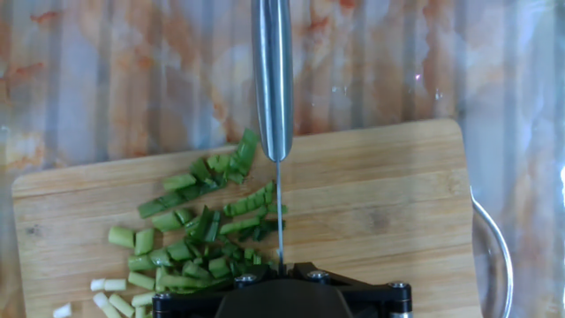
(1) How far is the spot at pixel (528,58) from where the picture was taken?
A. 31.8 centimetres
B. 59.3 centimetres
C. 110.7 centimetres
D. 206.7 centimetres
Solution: A.
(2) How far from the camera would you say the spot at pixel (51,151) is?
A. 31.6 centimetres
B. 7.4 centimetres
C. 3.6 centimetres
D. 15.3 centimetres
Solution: A.
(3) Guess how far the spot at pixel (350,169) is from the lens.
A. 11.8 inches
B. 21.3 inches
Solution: A.
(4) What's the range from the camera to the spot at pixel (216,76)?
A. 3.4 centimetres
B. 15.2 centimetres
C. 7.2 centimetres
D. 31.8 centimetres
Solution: D.
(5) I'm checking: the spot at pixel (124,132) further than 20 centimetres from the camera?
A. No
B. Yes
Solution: B.
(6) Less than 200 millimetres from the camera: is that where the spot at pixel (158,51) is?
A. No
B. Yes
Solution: A.
